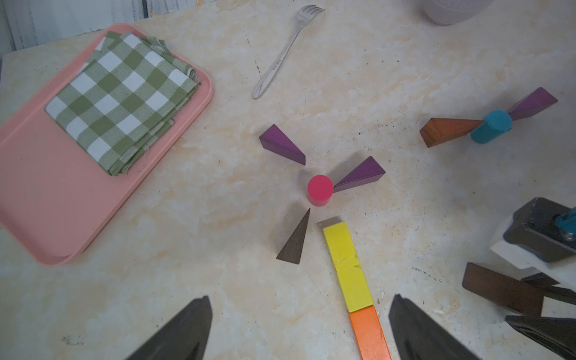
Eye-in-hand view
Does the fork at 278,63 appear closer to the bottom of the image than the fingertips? No.
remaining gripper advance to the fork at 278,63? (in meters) I'd say 0.296 m.
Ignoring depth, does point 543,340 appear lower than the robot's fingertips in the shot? Yes.
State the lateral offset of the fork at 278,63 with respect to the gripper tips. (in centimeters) Looks like 2.5 cm left.
